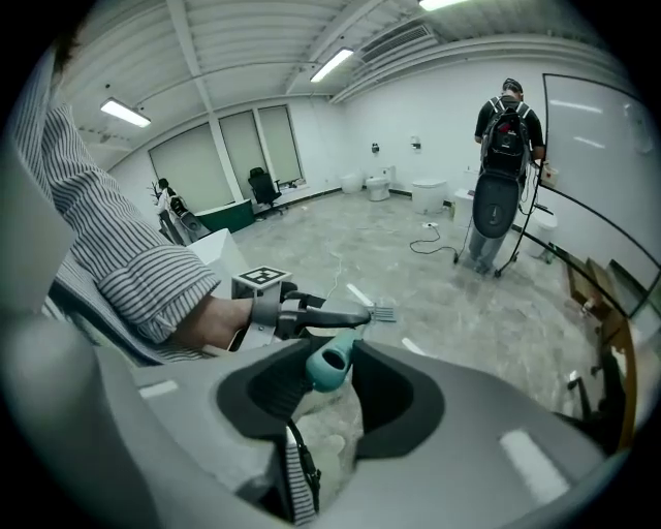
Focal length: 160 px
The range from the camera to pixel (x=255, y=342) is 0.5 feet.
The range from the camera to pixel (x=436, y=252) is 4.6 feet.
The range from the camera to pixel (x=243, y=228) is 10.0 feet.
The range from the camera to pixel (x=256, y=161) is 10.3 feet.
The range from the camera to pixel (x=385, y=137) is 9.1 feet.
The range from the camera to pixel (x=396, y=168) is 9.9 feet.
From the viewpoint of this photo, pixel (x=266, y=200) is 10.8 feet away.
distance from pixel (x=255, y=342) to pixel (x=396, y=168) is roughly 12.8 feet
